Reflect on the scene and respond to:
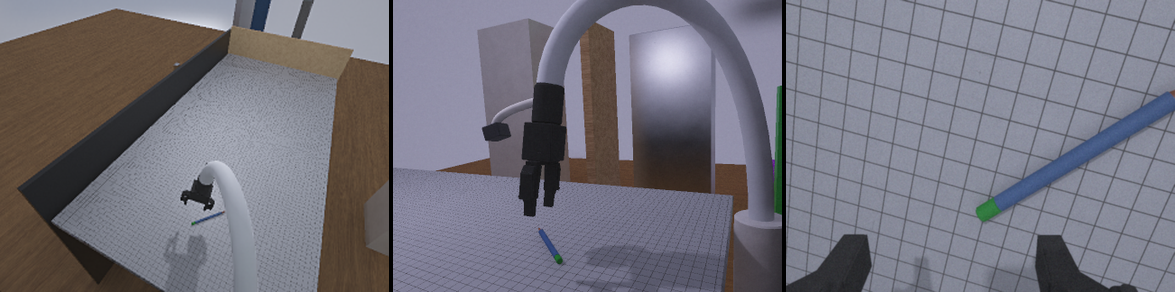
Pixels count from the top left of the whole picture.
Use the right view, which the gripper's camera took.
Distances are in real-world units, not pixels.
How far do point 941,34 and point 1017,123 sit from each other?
2.54 inches

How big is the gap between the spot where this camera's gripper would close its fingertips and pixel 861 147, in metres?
0.116

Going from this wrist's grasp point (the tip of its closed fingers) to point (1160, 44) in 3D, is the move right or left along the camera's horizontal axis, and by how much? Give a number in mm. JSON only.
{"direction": "right", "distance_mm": 101}

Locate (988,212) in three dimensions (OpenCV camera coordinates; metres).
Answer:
(0.005, 0.039, 0.203)

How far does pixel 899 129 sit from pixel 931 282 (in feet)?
0.359

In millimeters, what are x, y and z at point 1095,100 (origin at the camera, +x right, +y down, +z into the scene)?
(62, -25, 185)

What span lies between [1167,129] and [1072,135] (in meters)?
0.050

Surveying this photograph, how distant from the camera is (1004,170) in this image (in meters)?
0.205

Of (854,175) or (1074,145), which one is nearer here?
(1074,145)

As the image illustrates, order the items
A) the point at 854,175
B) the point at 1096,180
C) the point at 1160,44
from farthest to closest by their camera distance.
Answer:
1. the point at 854,175
2. the point at 1096,180
3. the point at 1160,44

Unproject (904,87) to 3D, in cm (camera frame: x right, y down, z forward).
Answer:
(-4.4, -3.4, 19.9)

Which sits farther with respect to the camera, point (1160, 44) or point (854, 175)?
point (854, 175)

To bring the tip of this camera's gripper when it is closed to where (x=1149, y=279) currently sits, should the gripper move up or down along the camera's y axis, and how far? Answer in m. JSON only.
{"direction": "down", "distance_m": 0.043}

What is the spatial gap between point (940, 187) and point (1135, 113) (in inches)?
4.69

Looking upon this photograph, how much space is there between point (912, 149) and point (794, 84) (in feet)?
0.271

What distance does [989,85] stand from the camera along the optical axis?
19.2 centimetres

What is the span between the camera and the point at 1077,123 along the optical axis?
19.1 cm

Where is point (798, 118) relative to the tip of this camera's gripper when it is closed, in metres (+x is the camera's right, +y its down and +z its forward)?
(-0.104, -0.056, 0.089)

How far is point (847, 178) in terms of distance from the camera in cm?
22.3

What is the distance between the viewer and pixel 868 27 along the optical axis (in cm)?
19.2

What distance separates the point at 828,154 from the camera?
22.0 cm

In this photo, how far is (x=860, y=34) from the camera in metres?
0.194

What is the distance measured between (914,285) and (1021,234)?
0.086 meters

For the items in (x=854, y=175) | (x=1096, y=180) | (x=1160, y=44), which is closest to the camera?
(x=1160, y=44)

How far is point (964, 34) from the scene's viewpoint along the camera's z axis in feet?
0.610

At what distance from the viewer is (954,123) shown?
20.1cm
